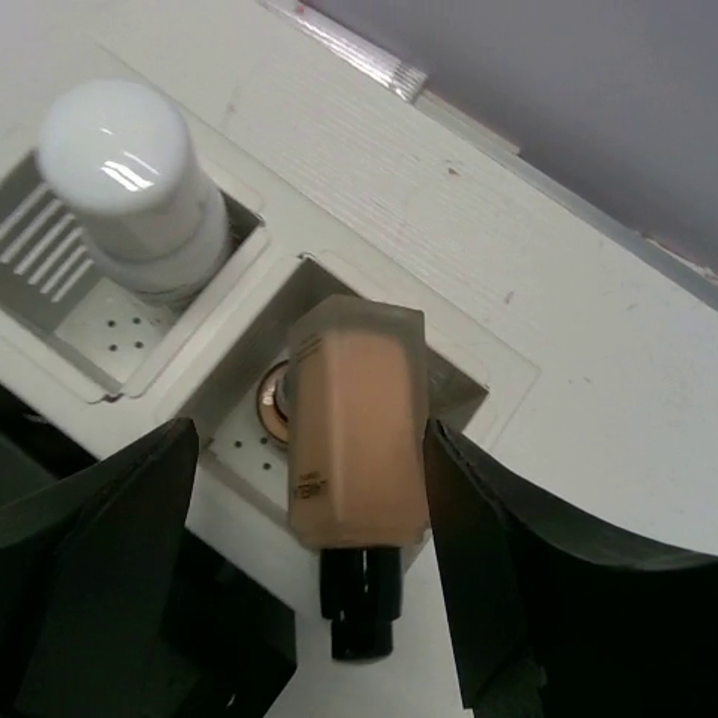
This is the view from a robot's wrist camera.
- For a person standing where the camera is and facing the same way, which hand, left or right, is farther from the white bottle @ (141, 180)?
= right
- If you flipped this picture across its vertical axis, on which side of the white bottle @ (141, 180) would the tan bottle @ (356, 434) be: left or right?
= left
